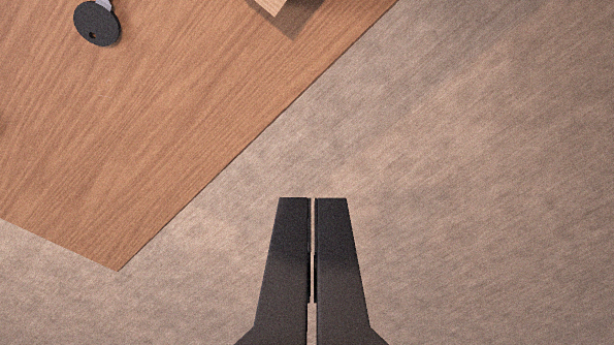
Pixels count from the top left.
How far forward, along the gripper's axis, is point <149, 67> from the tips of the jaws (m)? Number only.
0.138

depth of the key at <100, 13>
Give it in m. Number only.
0.204

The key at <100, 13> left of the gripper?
yes

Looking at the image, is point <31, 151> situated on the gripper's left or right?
left

